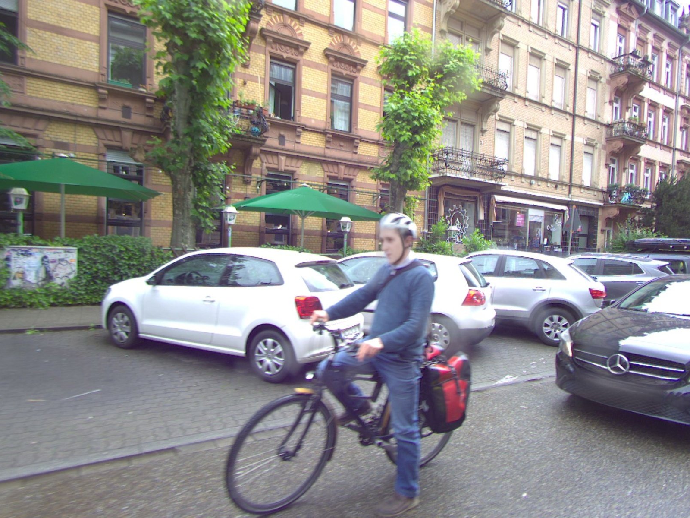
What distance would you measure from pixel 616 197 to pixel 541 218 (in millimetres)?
5061

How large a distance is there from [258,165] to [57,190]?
18.7 ft

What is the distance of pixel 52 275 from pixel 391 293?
7916 mm

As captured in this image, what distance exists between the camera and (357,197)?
16.3 metres

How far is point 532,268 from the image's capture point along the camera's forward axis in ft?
26.7

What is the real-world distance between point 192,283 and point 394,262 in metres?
3.47

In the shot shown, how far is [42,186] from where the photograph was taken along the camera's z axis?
35.8 ft

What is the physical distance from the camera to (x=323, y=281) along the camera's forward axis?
4.91 m

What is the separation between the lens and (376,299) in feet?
8.37

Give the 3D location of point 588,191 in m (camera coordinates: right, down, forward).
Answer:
(13.96, -3.69, 24.26)

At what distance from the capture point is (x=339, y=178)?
16043 mm

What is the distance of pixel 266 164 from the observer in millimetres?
14410

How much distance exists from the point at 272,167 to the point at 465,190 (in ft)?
29.6

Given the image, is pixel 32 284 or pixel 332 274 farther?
pixel 32 284

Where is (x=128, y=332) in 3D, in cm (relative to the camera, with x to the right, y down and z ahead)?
(-289, 94, 567)

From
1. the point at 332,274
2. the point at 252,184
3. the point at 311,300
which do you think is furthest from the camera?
the point at 252,184

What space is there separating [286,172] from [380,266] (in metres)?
12.8

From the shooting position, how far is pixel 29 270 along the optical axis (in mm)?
7812

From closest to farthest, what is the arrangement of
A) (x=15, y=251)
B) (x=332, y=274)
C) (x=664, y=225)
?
1. (x=332, y=274)
2. (x=15, y=251)
3. (x=664, y=225)

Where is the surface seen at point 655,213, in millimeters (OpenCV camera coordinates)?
(17572, -2464, 23949)

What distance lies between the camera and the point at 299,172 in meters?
15.0

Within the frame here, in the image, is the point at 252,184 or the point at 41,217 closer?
the point at 41,217

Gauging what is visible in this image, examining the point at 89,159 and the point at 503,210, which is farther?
the point at 503,210
